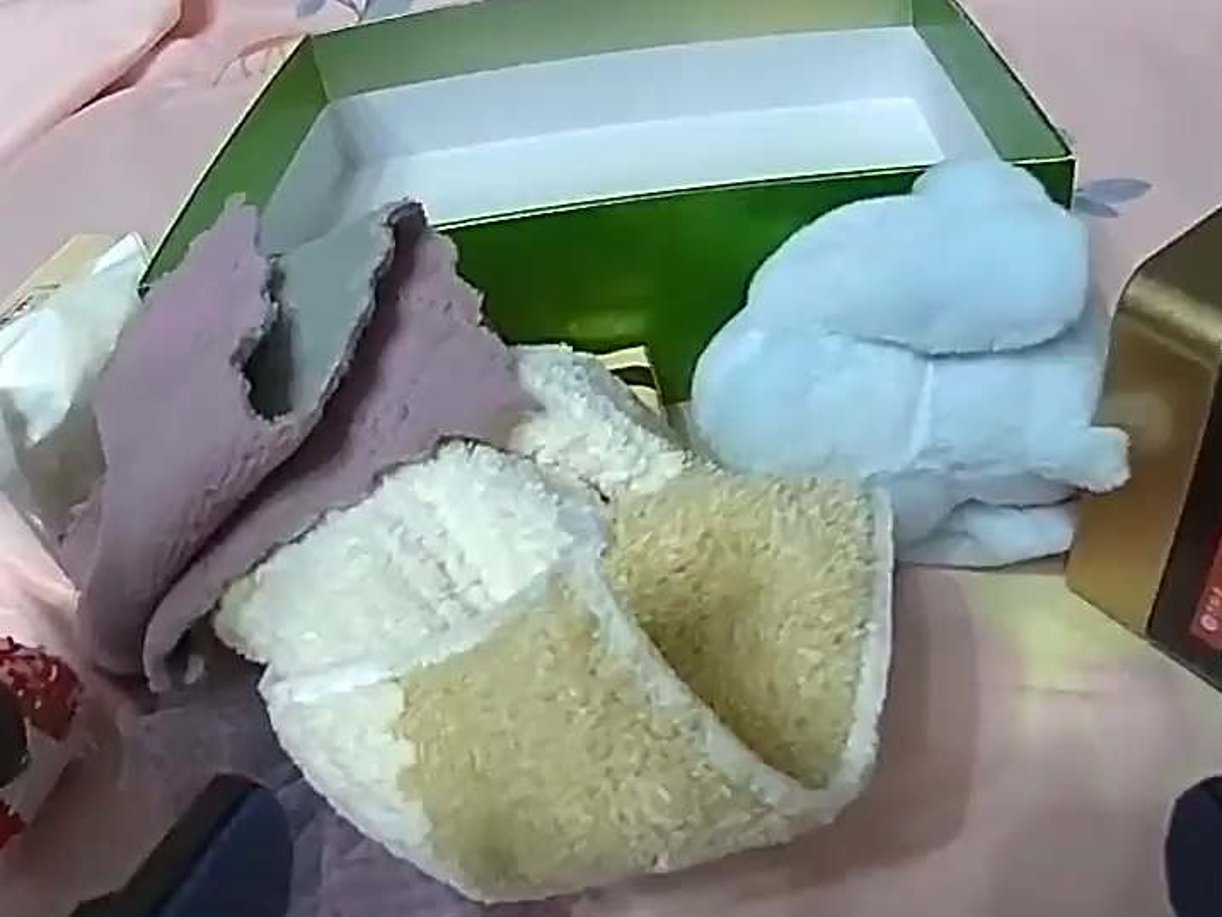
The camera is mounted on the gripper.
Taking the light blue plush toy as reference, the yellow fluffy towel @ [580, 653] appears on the left side in the photo.
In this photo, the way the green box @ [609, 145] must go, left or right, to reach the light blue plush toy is right.
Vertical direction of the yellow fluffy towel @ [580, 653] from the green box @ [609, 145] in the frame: down
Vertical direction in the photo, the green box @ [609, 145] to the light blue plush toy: down.
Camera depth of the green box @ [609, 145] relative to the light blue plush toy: farther.
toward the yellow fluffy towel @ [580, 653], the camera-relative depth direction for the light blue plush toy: closer
